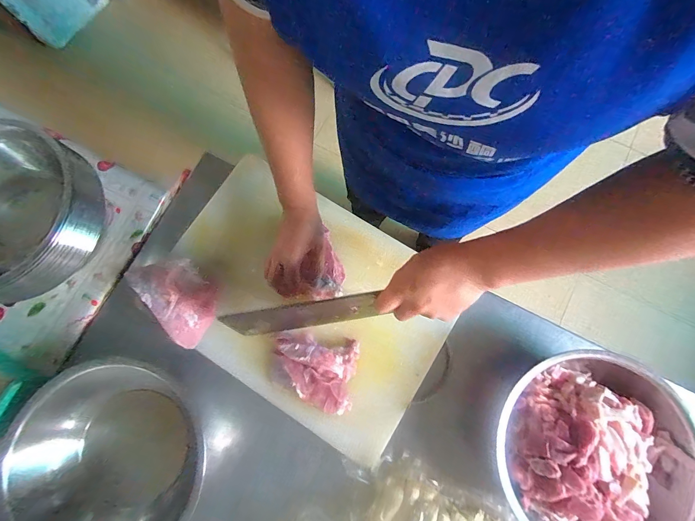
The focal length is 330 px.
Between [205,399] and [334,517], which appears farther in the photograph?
[205,399]

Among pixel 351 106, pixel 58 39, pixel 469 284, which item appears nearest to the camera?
pixel 351 106

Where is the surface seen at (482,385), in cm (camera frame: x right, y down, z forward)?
(21.8, 20.2, 52.7)

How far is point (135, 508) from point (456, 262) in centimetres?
52.0

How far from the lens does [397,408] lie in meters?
0.486

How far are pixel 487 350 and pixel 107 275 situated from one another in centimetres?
63.6

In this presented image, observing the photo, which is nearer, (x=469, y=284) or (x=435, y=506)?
(x=469, y=284)

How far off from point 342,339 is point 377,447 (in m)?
0.161

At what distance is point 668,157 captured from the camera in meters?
0.238

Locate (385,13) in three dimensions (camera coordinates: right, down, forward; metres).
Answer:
(0.022, -0.140, 0.186)

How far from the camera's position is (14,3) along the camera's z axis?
1.332 meters

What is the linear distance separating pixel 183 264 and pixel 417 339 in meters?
0.372

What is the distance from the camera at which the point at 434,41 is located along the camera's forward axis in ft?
0.613

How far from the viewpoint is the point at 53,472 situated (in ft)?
1.415

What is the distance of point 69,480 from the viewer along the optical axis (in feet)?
1.431

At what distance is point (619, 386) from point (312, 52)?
58.7 cm

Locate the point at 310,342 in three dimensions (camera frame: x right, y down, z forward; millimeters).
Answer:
(-56, 124, 498)

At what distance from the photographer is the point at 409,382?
0.492m

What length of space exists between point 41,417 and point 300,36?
0.580 meters

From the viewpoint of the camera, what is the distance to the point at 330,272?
0.499 m

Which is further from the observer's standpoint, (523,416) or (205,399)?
(205,399)

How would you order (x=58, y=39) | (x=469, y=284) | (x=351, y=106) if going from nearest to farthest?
(x=351, y=106) → (x=469, y=284) → (x=58, y=39)

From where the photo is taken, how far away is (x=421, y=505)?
0.444 meters
